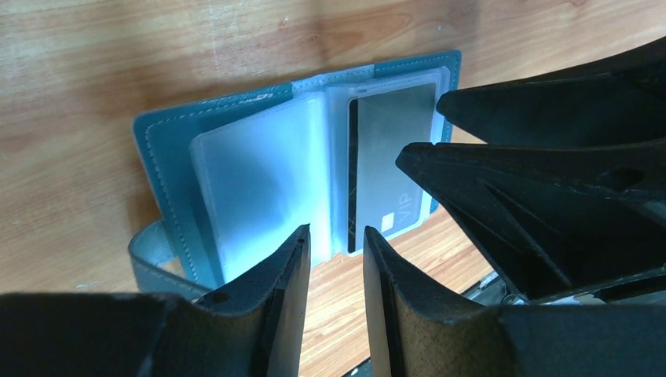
the surface at (74, 90) depth value (millimetres)	103
d(the surface at (444, 63), the surface at (448, 283)) (millimetres)	209
shallower of the surface at (444, 63) and the surface at (448, 283)	surface at (444, 63)
the surface at (366, 159) depth (from camera) (millimetres)	163
